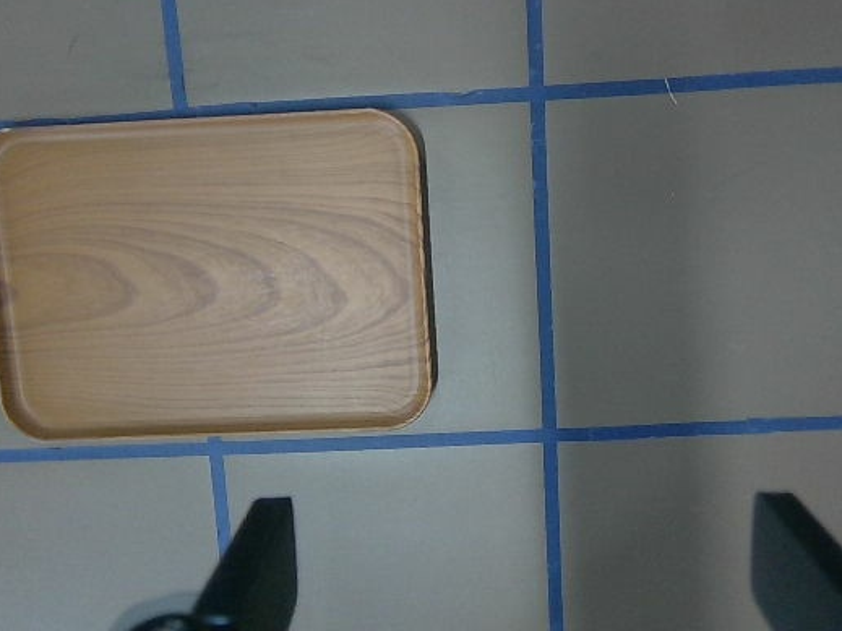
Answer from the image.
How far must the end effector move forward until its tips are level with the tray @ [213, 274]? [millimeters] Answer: 370 mm
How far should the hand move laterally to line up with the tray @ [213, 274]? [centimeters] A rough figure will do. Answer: 19 cm left
